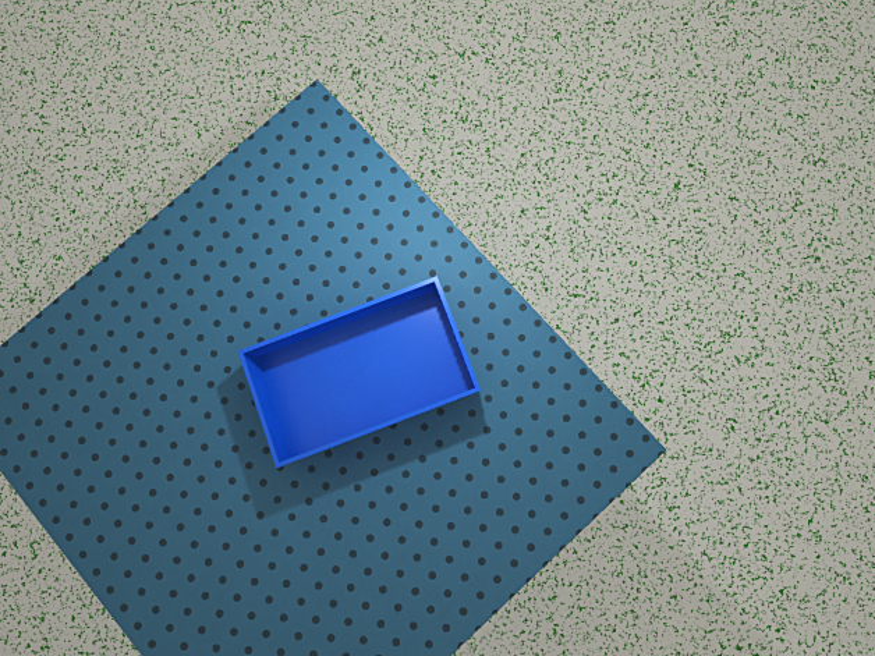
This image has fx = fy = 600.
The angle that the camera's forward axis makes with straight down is 7°.
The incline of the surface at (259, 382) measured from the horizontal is 88°.
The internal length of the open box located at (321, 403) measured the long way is 360 mm.
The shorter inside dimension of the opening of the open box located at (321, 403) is 201 mm.
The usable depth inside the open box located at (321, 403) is 78 mm.
